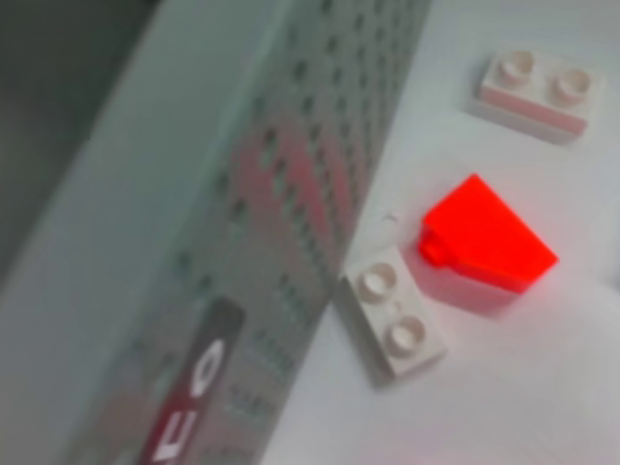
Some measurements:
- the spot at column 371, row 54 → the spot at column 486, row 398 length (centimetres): 10.3
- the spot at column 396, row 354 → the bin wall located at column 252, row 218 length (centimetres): 10.6
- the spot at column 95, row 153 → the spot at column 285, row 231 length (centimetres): 6.4
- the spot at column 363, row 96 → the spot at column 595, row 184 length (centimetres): 9.6
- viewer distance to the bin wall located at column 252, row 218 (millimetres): 106
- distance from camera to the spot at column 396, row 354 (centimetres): 20.3
